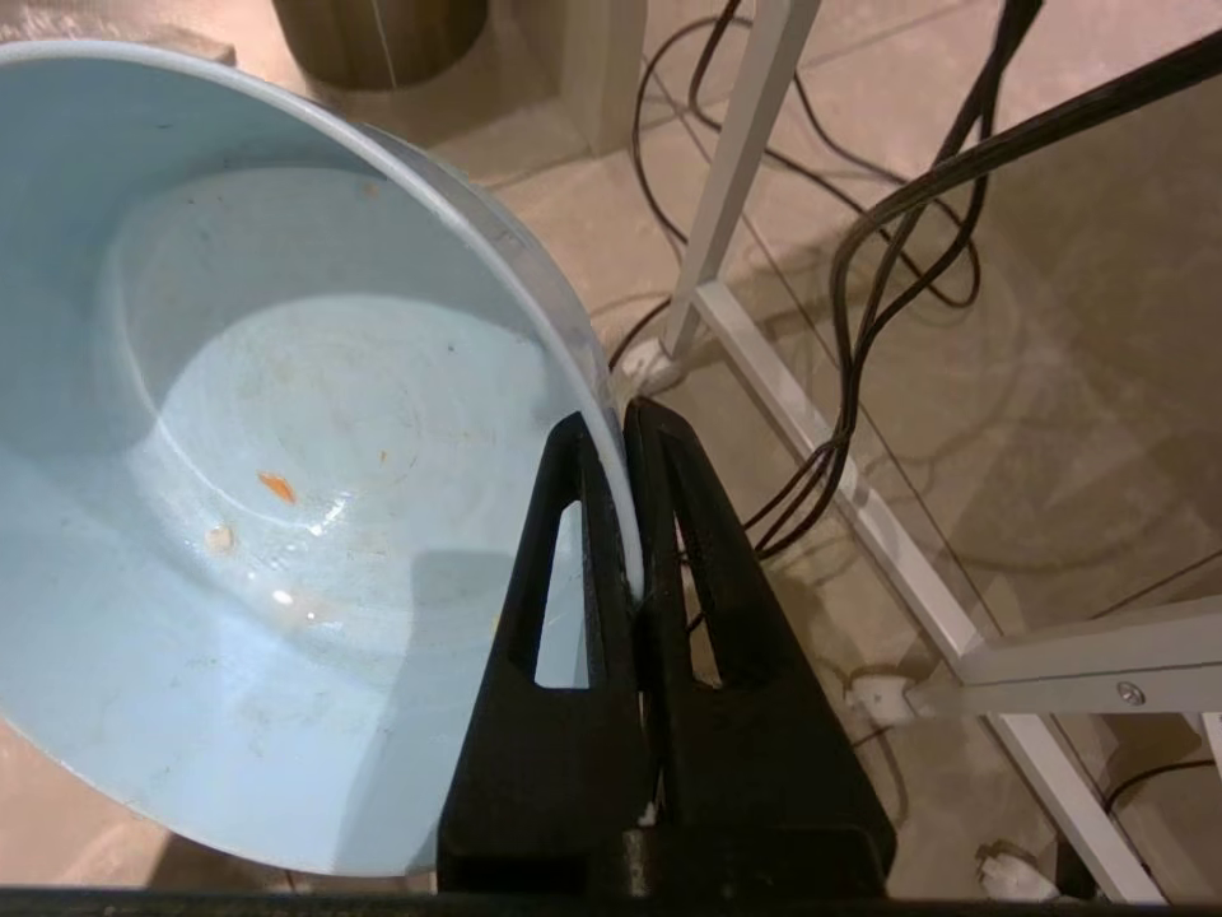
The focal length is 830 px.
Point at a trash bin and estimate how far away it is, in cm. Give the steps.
Position in the image: (365, 42)
Opposite edges: (288, 45), (471, 45)
Size in the image = 471 - 288 = 183 px
Physical size: about 18.6 cm
Distance = focal length * physical size / size in the image = 830 * 18.6 / 183 = 84.4 cm
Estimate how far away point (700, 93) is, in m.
0.855
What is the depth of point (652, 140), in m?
0.837
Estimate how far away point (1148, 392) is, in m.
0.760
